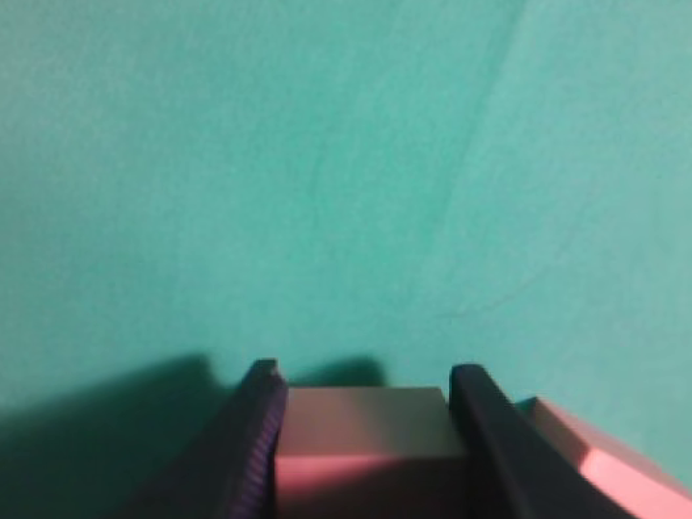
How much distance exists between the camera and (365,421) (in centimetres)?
11.2

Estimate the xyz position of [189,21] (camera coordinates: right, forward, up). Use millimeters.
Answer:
(-33, 136, 50)

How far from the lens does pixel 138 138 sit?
0.453ft

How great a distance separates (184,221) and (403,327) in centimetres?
5.3

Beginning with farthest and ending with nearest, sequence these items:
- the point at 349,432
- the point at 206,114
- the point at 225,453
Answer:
the point at 206,114 > the point at 349,432 > the point at 225,453

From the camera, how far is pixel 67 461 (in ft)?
0.478

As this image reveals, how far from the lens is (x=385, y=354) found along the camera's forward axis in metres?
0.144

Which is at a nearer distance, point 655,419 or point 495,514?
point 495,514

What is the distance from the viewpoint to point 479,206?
141 mm

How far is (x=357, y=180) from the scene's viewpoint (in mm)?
140

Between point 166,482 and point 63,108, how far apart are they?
0.090m

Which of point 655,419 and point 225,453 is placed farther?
point 655,419

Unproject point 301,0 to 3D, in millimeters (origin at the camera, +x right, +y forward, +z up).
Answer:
(-10, 135, 55)

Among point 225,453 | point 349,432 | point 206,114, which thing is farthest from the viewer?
point 206,114

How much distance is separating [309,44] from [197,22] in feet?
0.078

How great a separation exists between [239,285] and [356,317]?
1.04 inches

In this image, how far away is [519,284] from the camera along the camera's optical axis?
0.469ft

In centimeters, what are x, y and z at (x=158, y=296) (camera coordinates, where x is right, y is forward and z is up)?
(-4.0, 14.2, -0.8)

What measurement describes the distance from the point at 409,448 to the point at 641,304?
0.073 metres

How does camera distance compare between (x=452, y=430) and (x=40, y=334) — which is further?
(x=40, y=334)

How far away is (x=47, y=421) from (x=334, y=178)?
0.081 metres

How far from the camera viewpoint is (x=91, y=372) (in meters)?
0.143

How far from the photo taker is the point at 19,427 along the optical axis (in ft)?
0.475
